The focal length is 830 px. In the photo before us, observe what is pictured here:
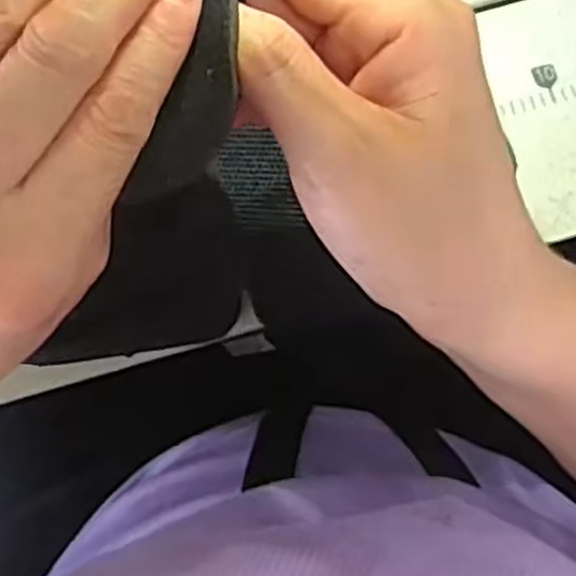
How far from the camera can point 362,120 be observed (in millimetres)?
193

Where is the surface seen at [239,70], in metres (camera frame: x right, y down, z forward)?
(-0.012, -0.053, 0.193)

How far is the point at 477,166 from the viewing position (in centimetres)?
20.2

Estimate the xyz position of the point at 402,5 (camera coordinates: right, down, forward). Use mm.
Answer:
(28, -68, 193)

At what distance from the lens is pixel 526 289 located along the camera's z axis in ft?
0.71

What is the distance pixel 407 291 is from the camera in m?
0.21

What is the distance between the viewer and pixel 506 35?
38.6cm

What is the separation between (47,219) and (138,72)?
0.04 m

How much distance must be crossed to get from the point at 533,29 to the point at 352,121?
234 mm

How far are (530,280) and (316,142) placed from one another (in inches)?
2.65

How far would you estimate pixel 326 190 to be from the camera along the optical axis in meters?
0.20

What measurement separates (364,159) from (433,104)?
2.1 centimetres

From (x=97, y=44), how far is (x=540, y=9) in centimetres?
28.4

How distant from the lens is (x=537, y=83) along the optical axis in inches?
15.24

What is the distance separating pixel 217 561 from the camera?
0.832ft

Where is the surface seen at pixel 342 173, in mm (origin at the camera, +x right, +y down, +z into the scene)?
(13, -28, 195)

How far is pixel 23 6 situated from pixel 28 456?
0.38m

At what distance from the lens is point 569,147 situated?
0.39m
